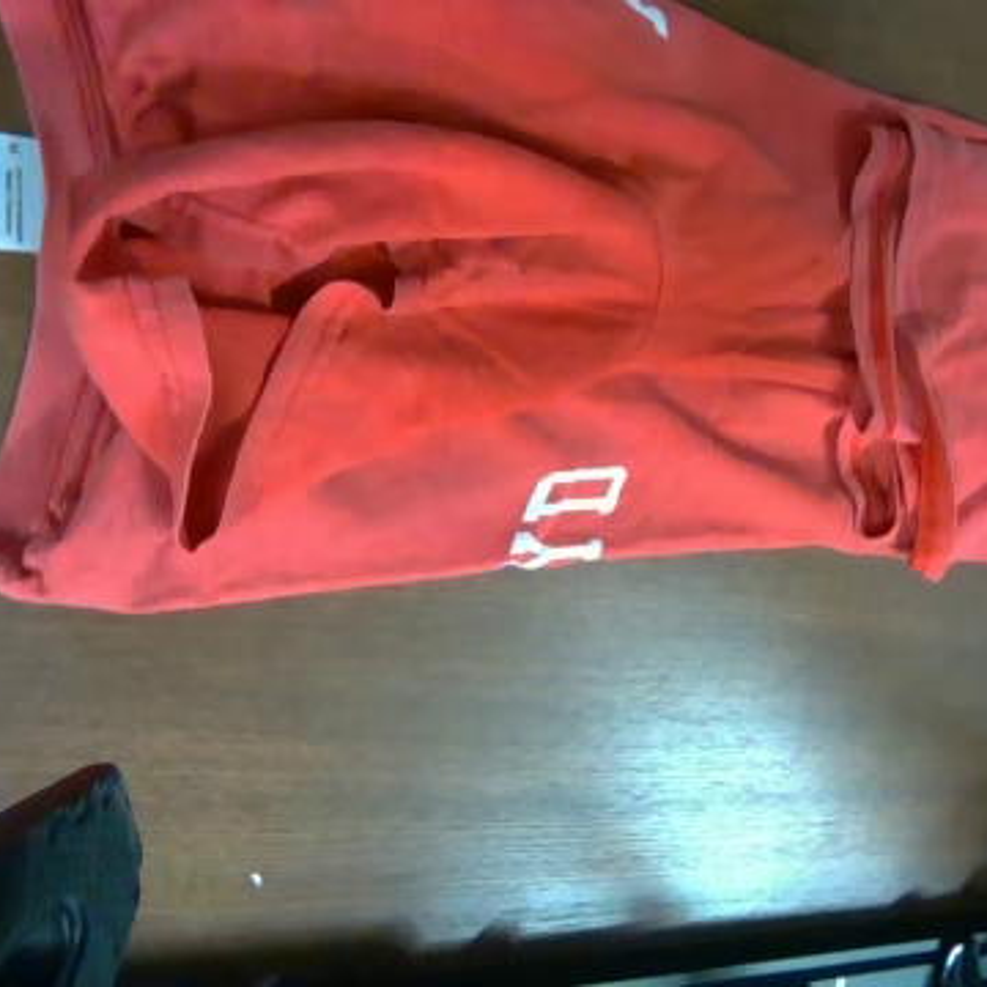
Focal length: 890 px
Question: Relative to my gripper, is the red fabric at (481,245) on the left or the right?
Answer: left

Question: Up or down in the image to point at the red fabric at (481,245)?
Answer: up

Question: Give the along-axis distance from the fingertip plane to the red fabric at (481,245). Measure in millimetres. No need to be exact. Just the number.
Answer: 229

